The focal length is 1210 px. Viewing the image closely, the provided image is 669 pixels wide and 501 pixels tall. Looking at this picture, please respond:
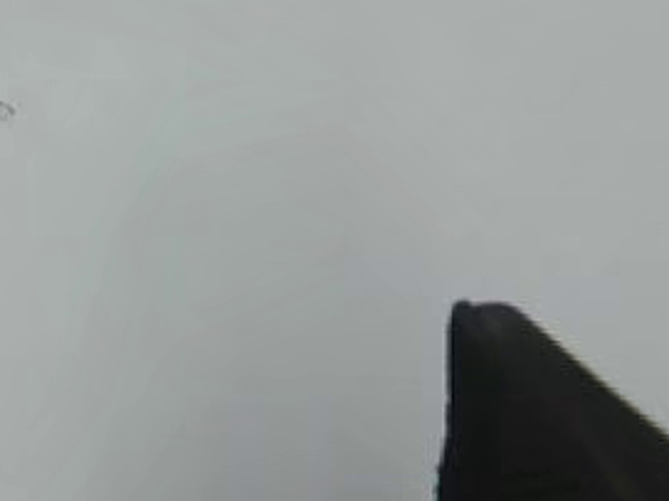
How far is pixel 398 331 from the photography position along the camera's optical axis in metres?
0.376

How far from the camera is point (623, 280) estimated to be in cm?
39.7

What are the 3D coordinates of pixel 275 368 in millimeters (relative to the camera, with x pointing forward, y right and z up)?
(362, -18, -35)

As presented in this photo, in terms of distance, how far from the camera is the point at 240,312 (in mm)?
371

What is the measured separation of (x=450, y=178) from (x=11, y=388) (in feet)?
0.522

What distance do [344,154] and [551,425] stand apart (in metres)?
0.314

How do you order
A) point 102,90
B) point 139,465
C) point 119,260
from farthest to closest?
point 102,90 → point 119,260 → point 139,465

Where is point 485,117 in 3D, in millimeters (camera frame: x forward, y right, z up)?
(425, 52, 46)

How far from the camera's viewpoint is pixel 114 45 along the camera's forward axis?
419mm

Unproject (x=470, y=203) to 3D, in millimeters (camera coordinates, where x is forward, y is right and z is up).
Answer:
(405, 44, 16)

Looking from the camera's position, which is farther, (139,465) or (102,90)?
(102,90)

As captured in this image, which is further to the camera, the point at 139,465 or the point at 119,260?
the point at 119,260

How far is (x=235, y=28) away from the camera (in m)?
0.431

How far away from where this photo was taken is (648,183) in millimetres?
419

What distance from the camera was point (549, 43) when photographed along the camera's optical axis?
1.468 ft

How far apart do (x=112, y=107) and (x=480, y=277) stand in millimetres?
134

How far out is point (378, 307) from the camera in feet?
1.242

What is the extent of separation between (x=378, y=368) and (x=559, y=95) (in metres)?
0.130

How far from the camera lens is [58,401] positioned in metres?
0.347

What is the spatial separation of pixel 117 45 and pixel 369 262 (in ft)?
0.395

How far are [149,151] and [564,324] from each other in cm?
14.2

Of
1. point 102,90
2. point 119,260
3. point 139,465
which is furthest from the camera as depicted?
point 102,90

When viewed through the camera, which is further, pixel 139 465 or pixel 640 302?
pixel 640 302
